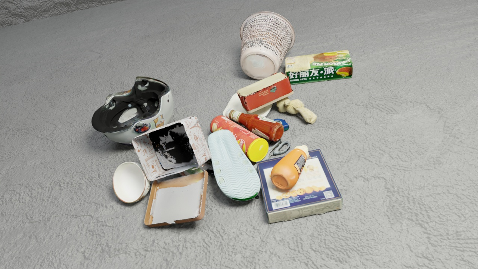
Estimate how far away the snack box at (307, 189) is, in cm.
87.3
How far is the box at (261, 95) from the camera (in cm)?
112.4
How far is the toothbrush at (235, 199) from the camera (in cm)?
94.1
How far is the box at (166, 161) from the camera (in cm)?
89.3
